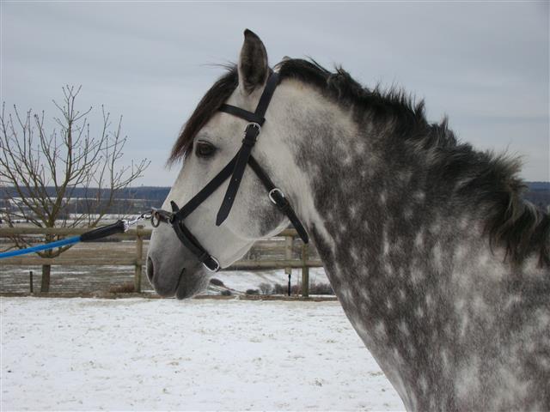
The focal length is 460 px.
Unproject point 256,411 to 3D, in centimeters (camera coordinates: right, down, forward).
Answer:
(-18, 197, 442)

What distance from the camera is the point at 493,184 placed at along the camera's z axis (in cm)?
151

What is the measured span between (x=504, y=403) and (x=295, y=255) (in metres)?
27.8

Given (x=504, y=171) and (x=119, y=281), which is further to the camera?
(x=119, y=281)

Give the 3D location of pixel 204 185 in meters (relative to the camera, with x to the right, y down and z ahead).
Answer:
(-0.27, -0.08, 1.79)

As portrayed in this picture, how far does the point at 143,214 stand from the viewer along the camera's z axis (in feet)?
6.73

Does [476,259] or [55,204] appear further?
[55,204]

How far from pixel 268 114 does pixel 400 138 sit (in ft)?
1.61

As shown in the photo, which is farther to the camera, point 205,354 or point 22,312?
point 22,312

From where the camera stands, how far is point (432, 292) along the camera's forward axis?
1.51 meters

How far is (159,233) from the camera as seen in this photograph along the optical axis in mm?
1854

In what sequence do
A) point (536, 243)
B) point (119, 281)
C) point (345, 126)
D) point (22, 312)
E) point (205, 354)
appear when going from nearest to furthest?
point (536, 243) < point (345, 126) < point (205, 354) < point (22, 312) < point (119, 281)

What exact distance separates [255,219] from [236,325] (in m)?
6.05

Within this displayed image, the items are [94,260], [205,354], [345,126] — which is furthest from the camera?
[94,260]

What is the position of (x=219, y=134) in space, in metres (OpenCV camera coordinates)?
(-0.21, -0.27, 1.76)

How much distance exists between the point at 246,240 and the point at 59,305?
8374 millimetres

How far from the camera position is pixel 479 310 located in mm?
1429

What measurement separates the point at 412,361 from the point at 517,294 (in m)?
0.39

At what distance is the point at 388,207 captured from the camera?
5.28ft

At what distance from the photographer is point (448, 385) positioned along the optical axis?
1.43 m

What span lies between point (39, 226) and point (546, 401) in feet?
40.1

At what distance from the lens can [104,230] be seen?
246cm

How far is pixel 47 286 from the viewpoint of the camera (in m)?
11.4
